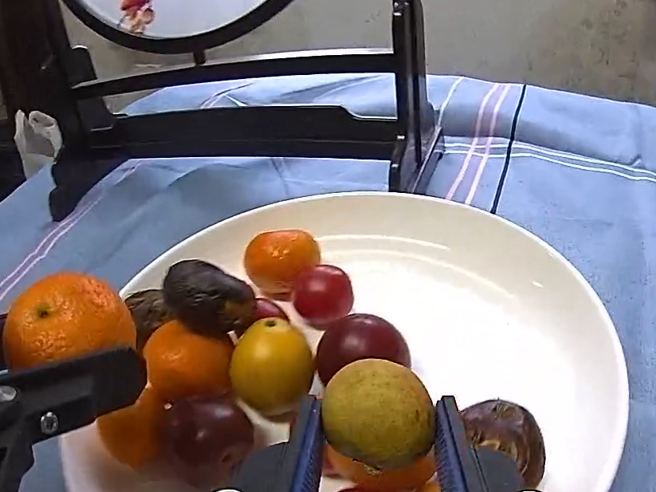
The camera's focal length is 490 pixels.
Would denying that the dark wrinkled fruit at (498, 425) is to the right of the yellow-green fruit at (379, 414) be a mistake? yes
If paper is unrolled rightward across the image from beyond both, which of the smooth orange fruit at (68, 313) or the dark wrinkled fruit at (498, 425) vanishes under it first? the smooth orange fruit
If the image were rotated 180 degrees, which side of the yellow-green fruit at (379, 414) would the smooth orange fruit at (68, 313) be on, right or left? right
Suppose someone stood far beyond both objects, looking straight back toward the camera. Which would be farther from them, the dark wrinkled fruit at (498, 425) or the yellow-green fruit at (379, 414)? the yellow-green fruit
Which way should the camera pan to bring the plate at (494, 313) to the centre of the view, left or right? right
Sweeping upward from the bottom border of the picture, would the yellow-green fruit at (379, 414) be reached after the smooth orange fruit at (68, 313)? no
